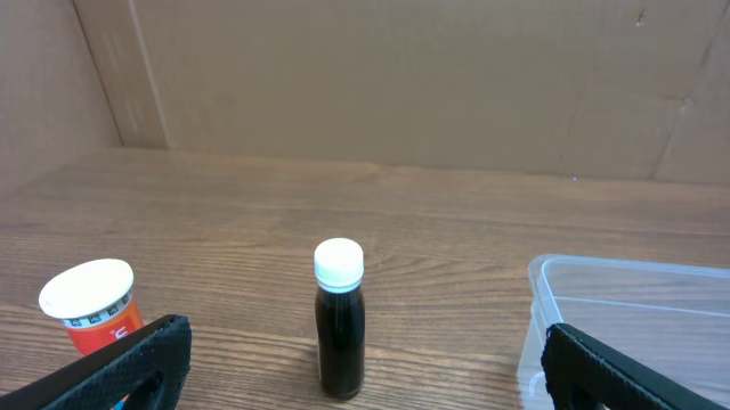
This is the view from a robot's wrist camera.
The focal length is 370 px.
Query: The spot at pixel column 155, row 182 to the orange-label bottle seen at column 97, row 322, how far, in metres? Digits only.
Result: 0.429
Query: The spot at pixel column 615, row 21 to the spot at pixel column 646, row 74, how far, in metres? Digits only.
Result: 0.091
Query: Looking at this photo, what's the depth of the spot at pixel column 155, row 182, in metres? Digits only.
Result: 0.548
